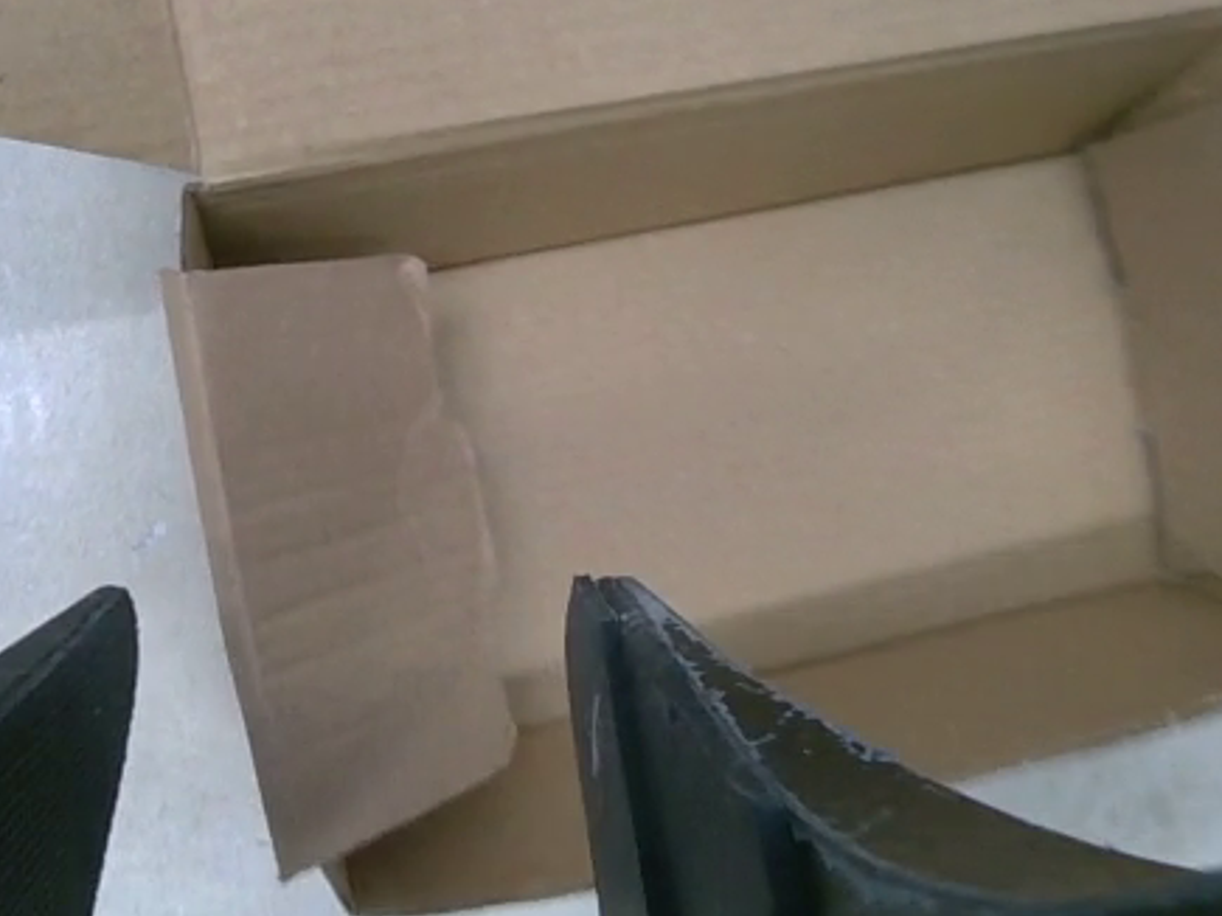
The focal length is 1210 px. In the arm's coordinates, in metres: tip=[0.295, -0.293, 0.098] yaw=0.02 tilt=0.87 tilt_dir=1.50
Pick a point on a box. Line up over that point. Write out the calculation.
Box: at (759, 273)
Spot straight below the gripper: (356, 564)
Offset right in the picture ≈ 0.081 m
Offset up in the picture ≈ 0.051 m
Picture right, in the arm's axes = (cos(yaw), sin(yaw)) = (cos(0.02), sin(0.02)) = (1.000, 0.020)
Picture up, in the arm's axes = (-sin(yaw), cos(yaw)) = (-0.020, 1.000)
Move = offset right × picture right + offset up × picture up = 0.081 × (1.000, 0.020) + 0.051 × (-0.020, 1.000) = (0.080, 0.053) m
Goal = tip + move = (0.295, -0.293) + (0.080, 0.053) = (0.375, -0.240) m
Length of the move = √(0.080² + 0.053²) = 0.096 m
Lined up before moving (within 0.02 m)? 0.096 ≥ 0.02, so no
